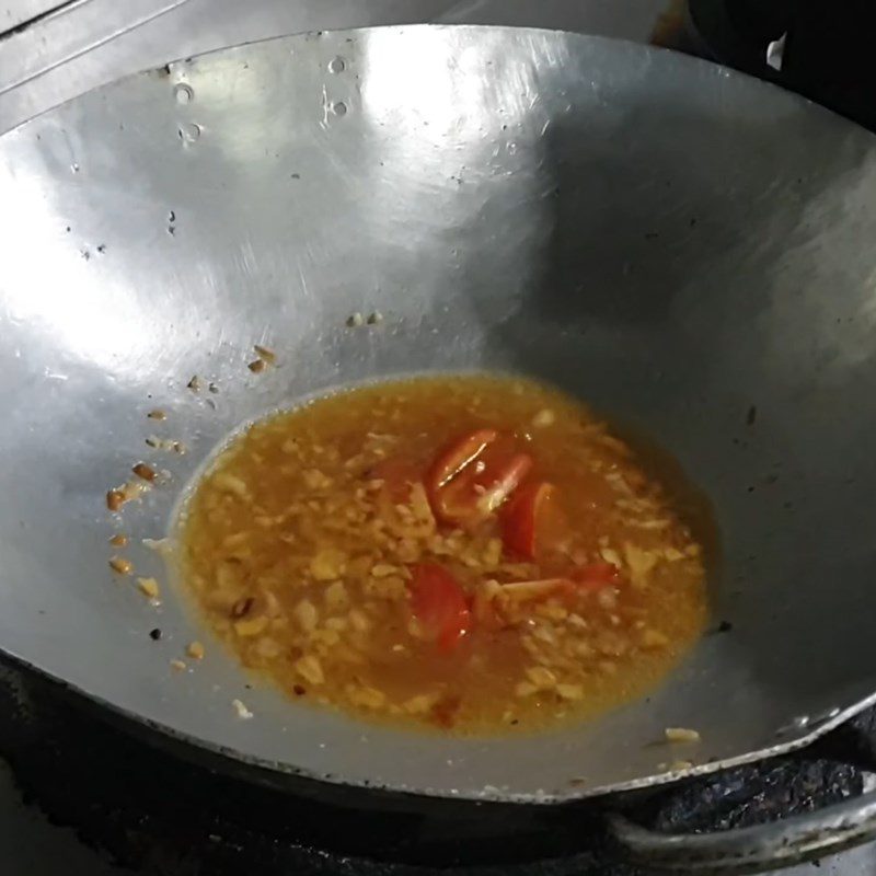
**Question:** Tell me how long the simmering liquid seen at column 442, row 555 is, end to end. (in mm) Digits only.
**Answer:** 196

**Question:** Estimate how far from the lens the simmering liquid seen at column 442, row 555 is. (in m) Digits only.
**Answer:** 0.659

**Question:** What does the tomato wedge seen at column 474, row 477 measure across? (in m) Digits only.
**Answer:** 0.031

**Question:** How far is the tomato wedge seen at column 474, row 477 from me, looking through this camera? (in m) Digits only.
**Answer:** 0.695

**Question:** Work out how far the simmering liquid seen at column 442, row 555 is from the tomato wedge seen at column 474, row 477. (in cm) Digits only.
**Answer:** 4.7

